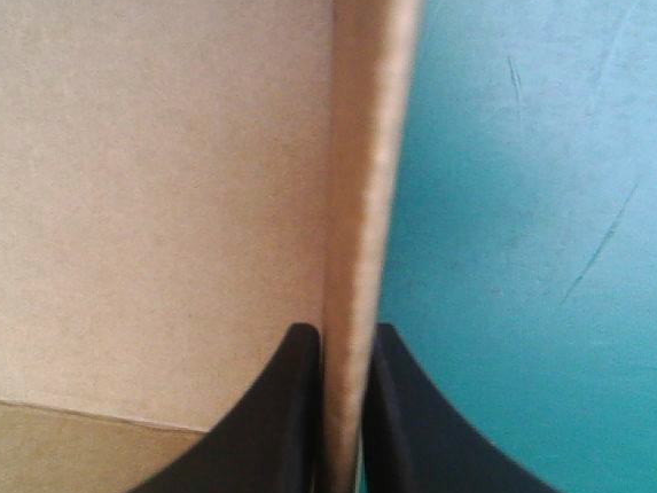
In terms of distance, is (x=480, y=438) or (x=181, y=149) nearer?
(x=480, y=438)

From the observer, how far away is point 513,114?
159 mm

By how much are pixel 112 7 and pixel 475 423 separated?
0.174 metres

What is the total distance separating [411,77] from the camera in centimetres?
15.7

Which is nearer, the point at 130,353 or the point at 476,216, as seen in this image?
the point at 476,216

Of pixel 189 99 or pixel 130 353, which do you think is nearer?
pixel 189 99

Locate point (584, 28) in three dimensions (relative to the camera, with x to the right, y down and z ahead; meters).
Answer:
(0.068, -0.058, 0.149)

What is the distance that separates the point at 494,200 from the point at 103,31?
0.126 m

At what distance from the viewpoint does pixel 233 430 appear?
80 millimetres

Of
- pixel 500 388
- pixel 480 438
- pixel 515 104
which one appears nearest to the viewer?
pixel 480 438

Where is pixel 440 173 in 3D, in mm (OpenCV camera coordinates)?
(34, -22, 168)

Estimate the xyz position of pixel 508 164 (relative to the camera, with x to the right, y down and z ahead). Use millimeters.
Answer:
(53, -24, 164)

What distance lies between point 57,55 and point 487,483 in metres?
0.165

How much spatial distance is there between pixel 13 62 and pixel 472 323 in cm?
16.4

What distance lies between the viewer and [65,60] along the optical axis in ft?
0.555

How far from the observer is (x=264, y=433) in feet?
0.261

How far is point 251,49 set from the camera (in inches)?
6.34

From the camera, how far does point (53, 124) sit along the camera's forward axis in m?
0.177

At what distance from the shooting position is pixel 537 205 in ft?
0.549

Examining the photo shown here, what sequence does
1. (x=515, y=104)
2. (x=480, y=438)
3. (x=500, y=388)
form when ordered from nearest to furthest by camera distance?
(x=480, y=438) → (x=515, y=104) → (x=500, y=388)

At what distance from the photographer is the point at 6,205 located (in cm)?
18.9

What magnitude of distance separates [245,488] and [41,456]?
0.170m

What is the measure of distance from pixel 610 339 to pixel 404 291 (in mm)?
65
